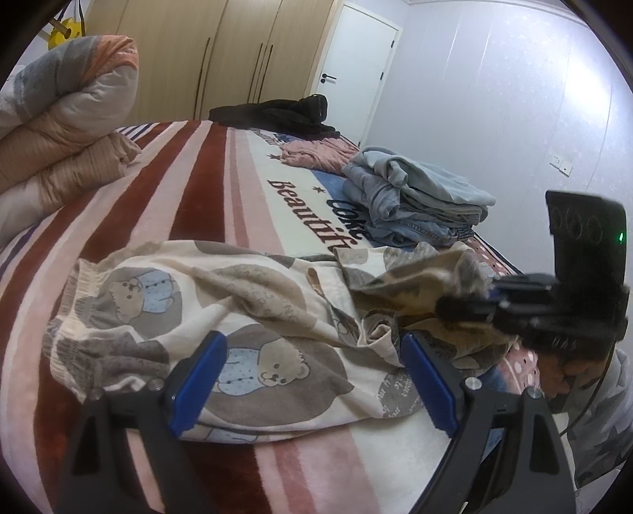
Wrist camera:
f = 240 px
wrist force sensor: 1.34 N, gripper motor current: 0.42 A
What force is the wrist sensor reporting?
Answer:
The wrist force sensor is reporting 1.34 N.
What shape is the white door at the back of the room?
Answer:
The door is a tall rectangle.
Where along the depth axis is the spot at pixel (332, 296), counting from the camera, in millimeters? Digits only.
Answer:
222
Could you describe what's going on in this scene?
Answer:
A gripper with blue pads is held over a bed with a striped cover, where a piece of bear-print clothing lies in front of it. Folded clothes and rolled-up bedding sit nearby, and another black device is held at the right. Behind the bed are pale wardrobe doors and a white door.
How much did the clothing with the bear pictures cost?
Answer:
I can't tell from the photo.
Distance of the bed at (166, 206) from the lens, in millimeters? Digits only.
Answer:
324
